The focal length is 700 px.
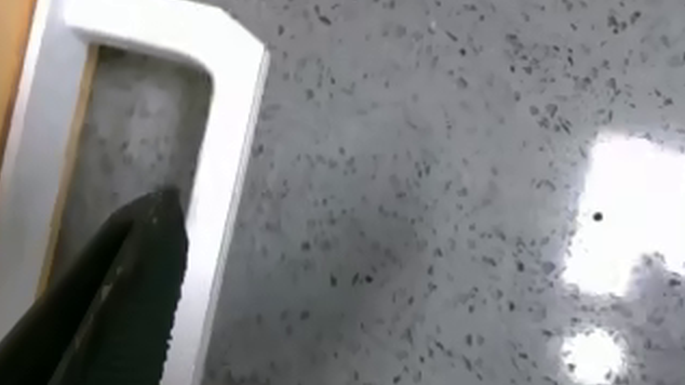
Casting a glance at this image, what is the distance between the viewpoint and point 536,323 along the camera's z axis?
0.230m

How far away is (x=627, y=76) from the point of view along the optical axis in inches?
9.17

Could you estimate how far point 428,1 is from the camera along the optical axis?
23.5 cm

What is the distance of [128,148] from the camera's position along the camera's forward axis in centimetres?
23.5

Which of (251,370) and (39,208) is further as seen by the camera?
(251,370)

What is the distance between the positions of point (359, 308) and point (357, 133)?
58mm

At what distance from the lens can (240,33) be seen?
0.633ft

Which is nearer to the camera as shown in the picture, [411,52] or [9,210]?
[9,210]

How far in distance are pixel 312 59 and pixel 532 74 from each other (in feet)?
0.242

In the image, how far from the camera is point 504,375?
23.0 cm

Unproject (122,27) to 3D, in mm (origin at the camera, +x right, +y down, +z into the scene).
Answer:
(-58, -44, 193)

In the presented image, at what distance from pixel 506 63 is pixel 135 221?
0.163 meters

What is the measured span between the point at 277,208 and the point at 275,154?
0.018 meters

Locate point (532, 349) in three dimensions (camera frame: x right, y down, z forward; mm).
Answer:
(65, 53, 230)

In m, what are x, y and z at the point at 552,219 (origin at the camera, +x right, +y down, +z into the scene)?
(0.071, 0.009, 0.232)

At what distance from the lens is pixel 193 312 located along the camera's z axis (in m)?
0.195

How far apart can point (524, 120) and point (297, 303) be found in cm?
9.8

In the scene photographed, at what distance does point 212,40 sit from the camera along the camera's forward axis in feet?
0.632

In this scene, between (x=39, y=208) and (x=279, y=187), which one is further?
(x=279, y=187)

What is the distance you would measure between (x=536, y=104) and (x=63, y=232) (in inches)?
6.40

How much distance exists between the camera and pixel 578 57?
0.234m
